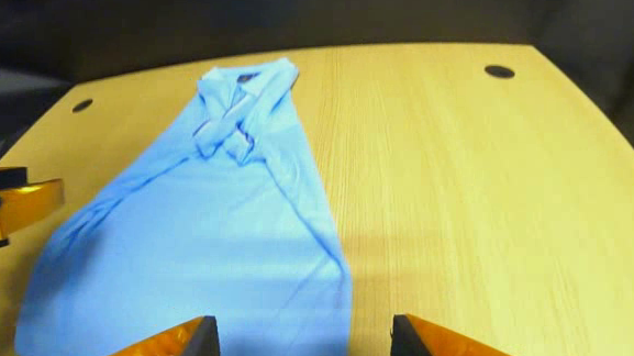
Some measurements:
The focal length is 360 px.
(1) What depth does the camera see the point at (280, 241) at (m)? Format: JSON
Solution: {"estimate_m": 0.306}
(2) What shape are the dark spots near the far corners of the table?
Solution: Round or oval
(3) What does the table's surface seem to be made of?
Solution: It seems to be made of light wood or a wood-look laminate.
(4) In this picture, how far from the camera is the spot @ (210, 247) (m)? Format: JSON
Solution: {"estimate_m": 0.308}
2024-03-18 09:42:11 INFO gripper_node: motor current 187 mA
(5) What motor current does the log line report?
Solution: 187 mA
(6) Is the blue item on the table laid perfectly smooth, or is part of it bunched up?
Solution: It is partly spread out, with its far end bunched and twisted together.
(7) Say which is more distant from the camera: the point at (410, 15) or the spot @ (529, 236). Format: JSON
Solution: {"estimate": "point at (410, 15)"}
